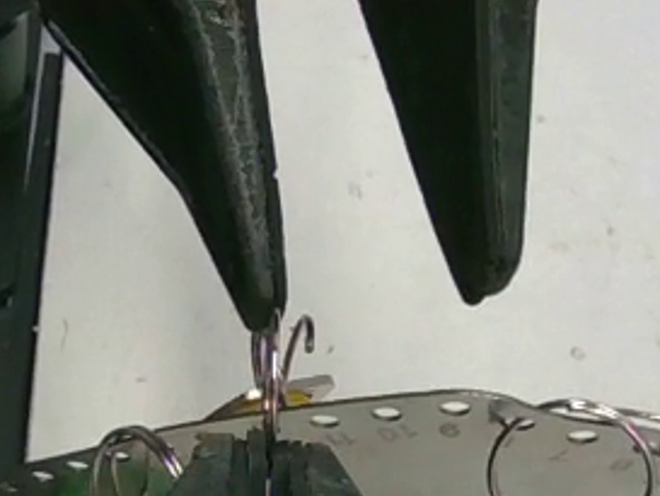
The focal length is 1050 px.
what depth is the spot at pixel (569, 301) at
1. 255 millimetres
2. 497 millimetres
=> 2
Which of the spot at pixel (574, 119) and the spot at pixel (184, 64) is the camera farther from?
1. the spot at pixel (574, 119)
2. the spot at pixel (184, 64)
=> 1
I need to know: is the spot at pixel (284, 419) nearer the camera than the spot at pixel (136, 337) is?
1. Yes
2. No
=> 1
Does the spot at pixel (322, 172) fall at a range of less than 700 millimetres from the camera?
1. No
2. Yes
=> 2
How far away from the viewer does the spot at pixel (484, 381) sit?
1. 318 millimetres
2. 460 millimetres
3. 963 millimetres
4. 666 millimetres
=> 2
